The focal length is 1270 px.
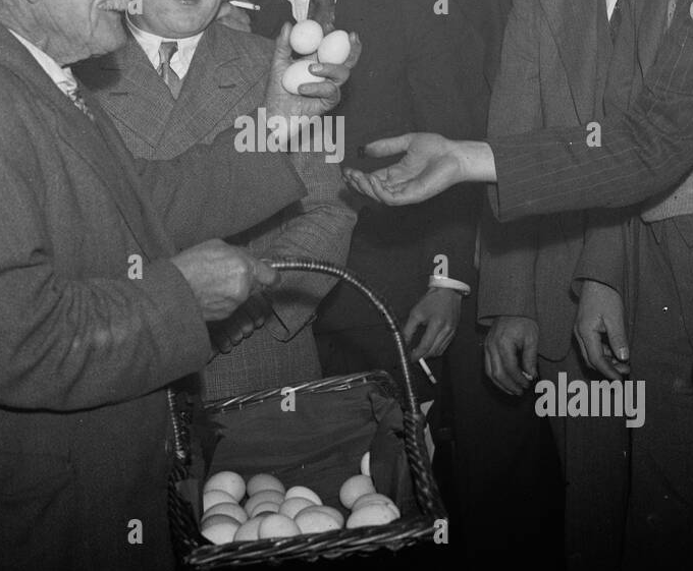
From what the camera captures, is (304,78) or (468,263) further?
(468,263)

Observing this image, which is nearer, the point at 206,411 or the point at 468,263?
the point at 206,411

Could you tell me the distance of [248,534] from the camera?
251 centimetres

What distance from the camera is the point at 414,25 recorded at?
3245 mm

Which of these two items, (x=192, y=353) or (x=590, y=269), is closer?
(x=192, y=353)

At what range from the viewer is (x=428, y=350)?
3.34 meters

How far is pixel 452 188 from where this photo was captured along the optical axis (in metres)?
3.28

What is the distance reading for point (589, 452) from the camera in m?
3.17

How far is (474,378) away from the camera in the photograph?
3.36 m

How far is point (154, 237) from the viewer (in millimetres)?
2575

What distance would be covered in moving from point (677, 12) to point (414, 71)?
667 millimetres

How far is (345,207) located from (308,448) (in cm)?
63

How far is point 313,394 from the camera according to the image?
9.29 ft

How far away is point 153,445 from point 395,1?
137 centimetres

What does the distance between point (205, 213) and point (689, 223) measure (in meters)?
1.13

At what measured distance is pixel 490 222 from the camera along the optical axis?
3.26 metres

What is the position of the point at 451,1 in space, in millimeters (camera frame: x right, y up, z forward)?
(272, 732, 3239)

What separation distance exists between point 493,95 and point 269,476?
43.7 inches

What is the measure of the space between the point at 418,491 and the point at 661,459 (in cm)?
85

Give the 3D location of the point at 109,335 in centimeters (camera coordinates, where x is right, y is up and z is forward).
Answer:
(-44, -9, 235)

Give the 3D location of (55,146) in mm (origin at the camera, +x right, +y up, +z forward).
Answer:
(-555, 265, 2390)
